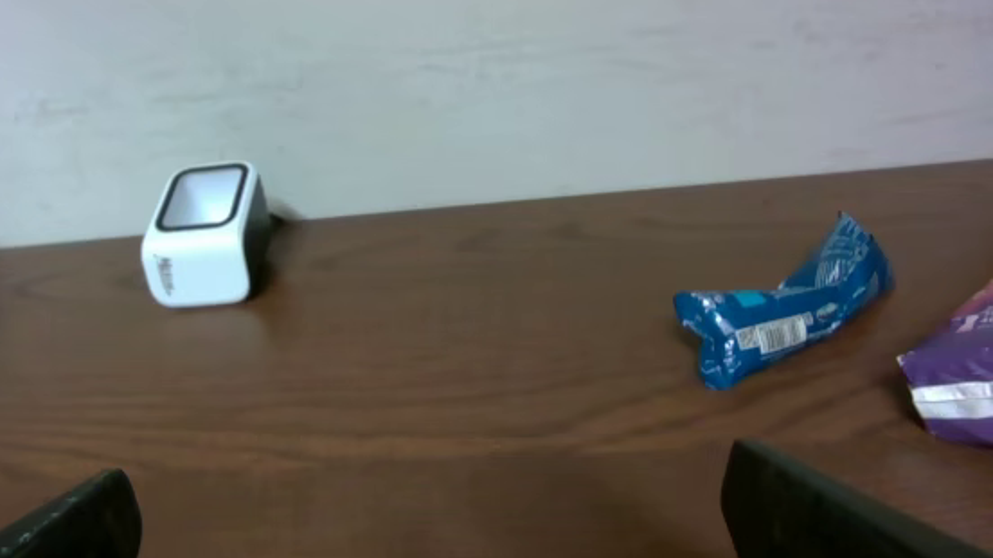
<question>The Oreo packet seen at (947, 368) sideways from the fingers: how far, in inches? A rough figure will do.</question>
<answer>10 inches right</answer>
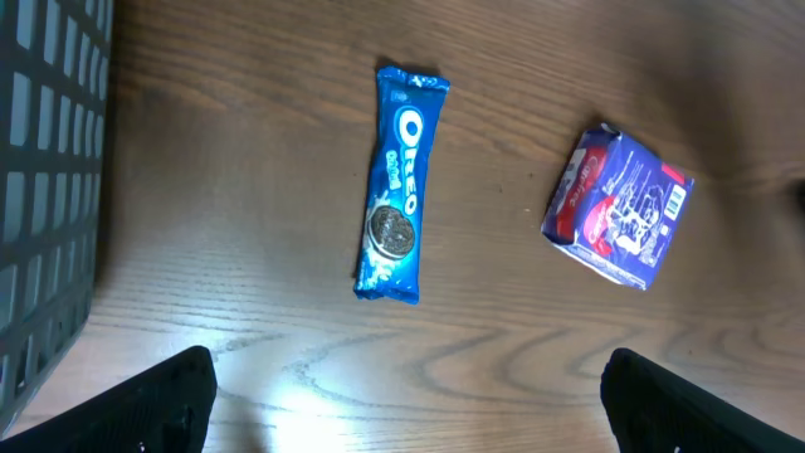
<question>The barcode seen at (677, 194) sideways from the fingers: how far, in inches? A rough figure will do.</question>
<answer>11 inches right</answer>
